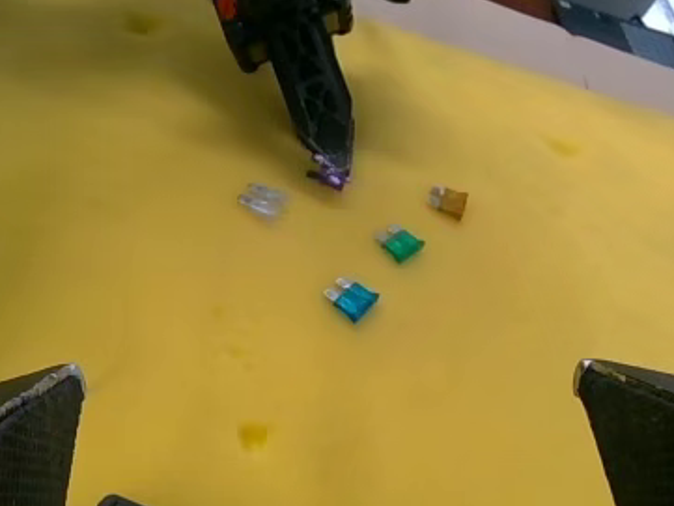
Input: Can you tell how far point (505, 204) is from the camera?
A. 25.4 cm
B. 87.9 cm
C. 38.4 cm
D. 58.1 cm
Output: C. 38.4 cm
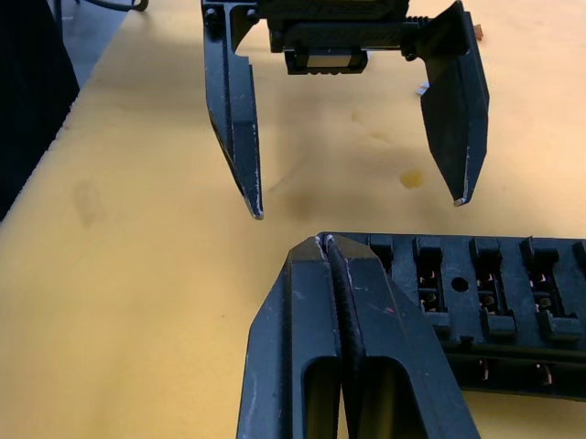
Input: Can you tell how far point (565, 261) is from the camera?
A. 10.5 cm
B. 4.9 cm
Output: A. 10.5 cm
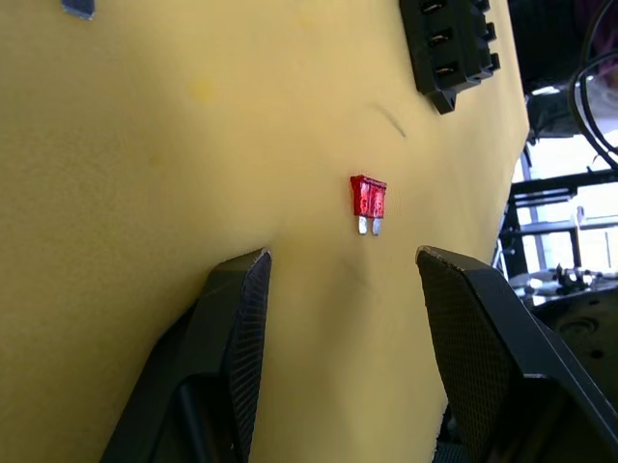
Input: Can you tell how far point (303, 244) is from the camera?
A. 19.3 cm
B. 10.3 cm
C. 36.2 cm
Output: B. 10.3 cm
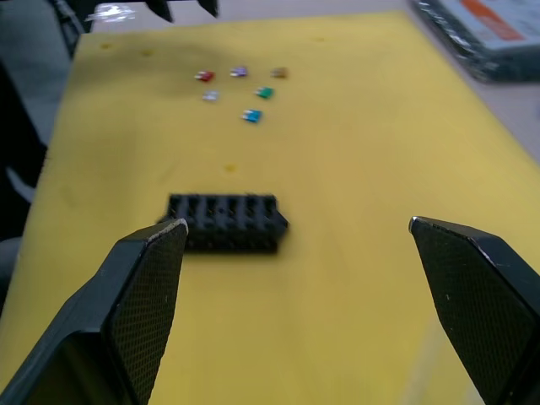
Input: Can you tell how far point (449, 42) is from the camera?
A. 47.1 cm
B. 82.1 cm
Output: A. 47.1 cm
